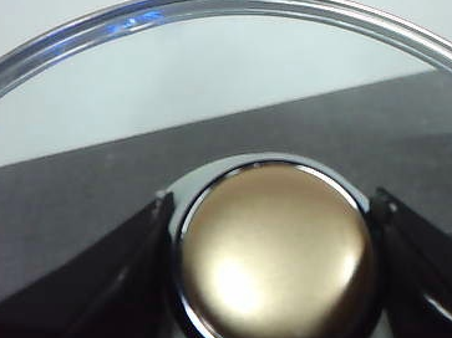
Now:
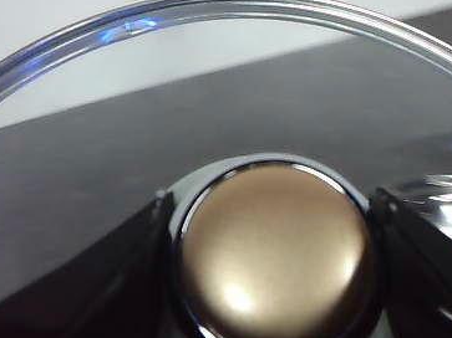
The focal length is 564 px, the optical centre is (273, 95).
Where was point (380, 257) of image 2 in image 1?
on the gripper
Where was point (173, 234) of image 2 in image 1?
on the gripper
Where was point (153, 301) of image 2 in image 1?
on the gripper
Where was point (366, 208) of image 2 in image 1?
on the gripper
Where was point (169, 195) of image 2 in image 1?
on the gripper
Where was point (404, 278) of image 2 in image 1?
on the gripper
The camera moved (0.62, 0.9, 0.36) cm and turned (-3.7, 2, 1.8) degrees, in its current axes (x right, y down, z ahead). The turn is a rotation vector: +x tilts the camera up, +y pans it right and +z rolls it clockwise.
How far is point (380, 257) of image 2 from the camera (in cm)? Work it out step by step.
Same point in image 1: it moves with the camera, so can't triangulate
Estimated depth ≈ 11.3 cm
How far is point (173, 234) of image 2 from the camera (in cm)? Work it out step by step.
Same point in image 1: it moves with the camera, so can't triangulate
Estimated depth ≈ 11.4 cm
